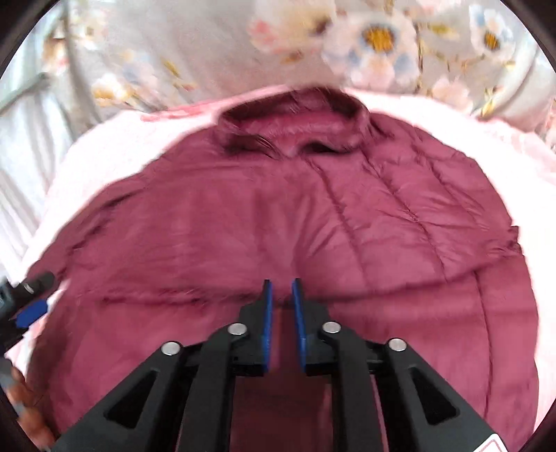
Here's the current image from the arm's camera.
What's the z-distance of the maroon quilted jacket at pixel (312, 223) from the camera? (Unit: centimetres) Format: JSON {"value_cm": 17.5}
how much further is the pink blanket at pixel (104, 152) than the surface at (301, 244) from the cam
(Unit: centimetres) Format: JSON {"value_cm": 21.2}
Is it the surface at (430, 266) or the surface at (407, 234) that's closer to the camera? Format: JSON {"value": "surface at (430, 266)"}
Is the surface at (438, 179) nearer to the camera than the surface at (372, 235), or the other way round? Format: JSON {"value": "surface at (372, 235)"}
